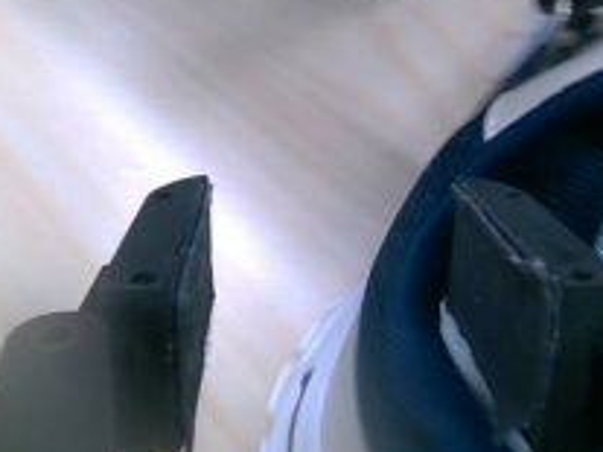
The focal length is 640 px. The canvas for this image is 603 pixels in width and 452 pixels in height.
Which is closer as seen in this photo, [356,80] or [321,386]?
[321,386]

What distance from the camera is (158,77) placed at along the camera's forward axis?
0.675 feet

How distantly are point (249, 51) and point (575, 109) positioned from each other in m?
0.111

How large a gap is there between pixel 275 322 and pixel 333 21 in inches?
3.96

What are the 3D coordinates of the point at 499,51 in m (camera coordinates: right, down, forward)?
(0.063, -0.056, 0.202)

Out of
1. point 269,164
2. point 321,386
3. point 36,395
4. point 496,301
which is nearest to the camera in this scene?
point 36,395

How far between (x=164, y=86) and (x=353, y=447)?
124 millimetres

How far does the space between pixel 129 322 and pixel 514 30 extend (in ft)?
0.570

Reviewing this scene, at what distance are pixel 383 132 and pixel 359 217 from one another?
1.12 inches

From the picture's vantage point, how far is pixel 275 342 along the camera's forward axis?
17.9cm

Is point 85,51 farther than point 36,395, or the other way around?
point 85,51

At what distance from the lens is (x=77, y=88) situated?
20.6 cm

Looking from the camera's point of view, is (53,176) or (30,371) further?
(53,176)

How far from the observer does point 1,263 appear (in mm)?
190

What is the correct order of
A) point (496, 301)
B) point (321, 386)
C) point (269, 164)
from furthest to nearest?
point (269, 164) > point (321, 386) > point (496, 301)

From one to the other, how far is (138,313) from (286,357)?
10.9 cm

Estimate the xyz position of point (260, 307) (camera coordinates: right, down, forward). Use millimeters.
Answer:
(-12, 23, 182)

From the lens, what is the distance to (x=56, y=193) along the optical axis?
0.642 feet

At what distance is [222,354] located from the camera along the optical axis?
179 millimetres

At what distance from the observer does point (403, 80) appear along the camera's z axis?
201mm

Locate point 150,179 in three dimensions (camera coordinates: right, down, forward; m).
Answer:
(-0.047, -0.015, 0.195)

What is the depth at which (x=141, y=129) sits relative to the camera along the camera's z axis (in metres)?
0.200

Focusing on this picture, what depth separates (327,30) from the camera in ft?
0.680
